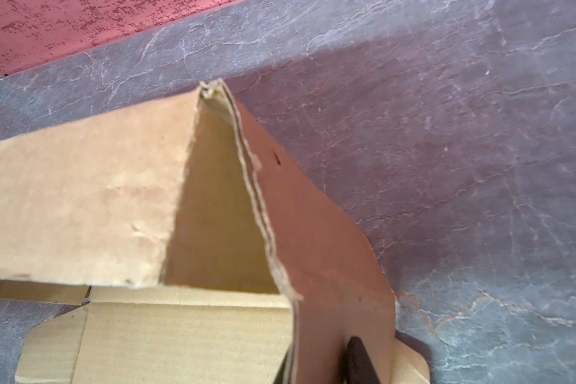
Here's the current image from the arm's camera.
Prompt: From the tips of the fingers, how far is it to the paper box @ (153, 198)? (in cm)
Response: 6.8 centimeters

